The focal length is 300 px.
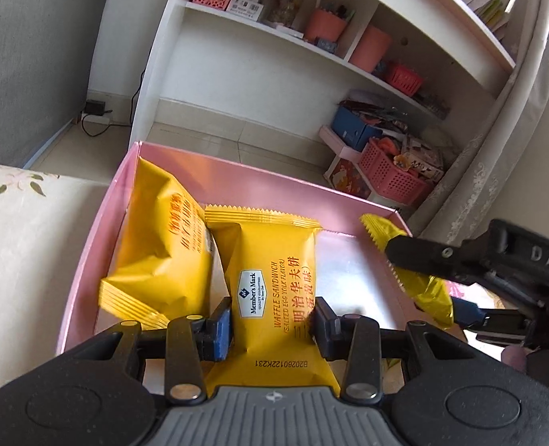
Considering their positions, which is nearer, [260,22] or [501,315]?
[501,315]

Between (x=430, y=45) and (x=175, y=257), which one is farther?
(x=430, y=45)

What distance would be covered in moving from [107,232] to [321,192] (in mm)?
177

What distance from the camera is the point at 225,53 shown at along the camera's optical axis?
2.826 feet

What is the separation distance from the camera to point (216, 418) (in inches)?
1.98

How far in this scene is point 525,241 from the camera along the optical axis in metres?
0.087

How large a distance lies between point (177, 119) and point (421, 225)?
88.2 cm

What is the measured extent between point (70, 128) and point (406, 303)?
934mm

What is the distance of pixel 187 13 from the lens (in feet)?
2.371

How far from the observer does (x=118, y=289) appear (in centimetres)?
11.0

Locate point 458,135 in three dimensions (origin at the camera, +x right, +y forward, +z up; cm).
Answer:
(64.0, 87.3, 31.2)

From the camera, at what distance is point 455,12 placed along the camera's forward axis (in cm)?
45.8

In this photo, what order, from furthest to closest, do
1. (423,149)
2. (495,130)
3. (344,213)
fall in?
(423,149), (495,130), (344,213)

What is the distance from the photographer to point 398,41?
87.0 cm

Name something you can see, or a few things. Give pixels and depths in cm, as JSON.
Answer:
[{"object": "shallow pink box", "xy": [267, 181], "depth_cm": 24.1}, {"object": "waffle sandwich", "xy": [275, 283], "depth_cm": 13.2}, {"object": "pale tiled floor", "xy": [263, 159], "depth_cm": 106.9}]

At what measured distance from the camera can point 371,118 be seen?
93.1cm

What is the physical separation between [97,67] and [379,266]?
3.189ft

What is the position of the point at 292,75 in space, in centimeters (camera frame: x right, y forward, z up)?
(6.2, 95.5, 51.7)
